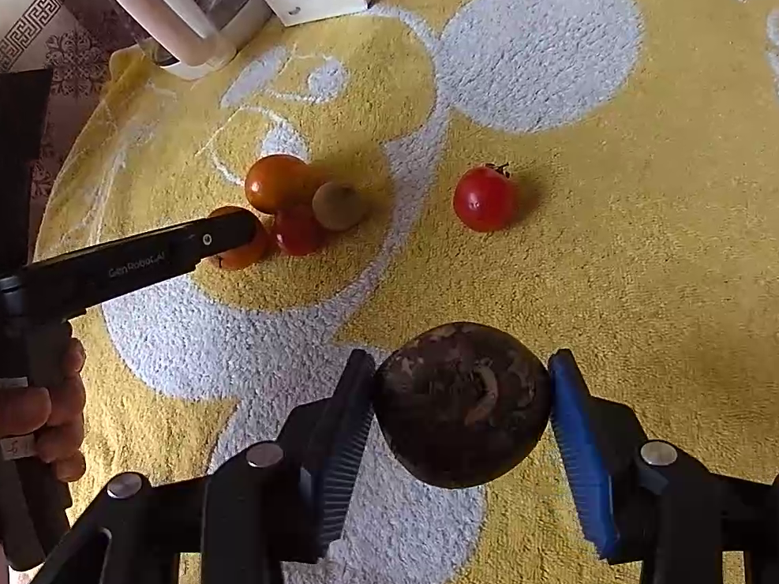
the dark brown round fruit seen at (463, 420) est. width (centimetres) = 4
